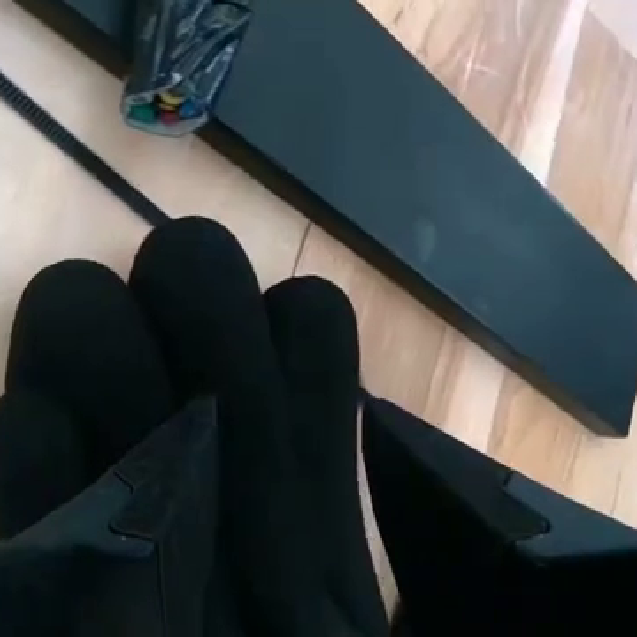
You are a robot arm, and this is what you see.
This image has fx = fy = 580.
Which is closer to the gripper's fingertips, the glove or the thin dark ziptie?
The glove.

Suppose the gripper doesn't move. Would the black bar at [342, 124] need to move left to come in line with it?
Yes.

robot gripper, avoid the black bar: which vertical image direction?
Down.

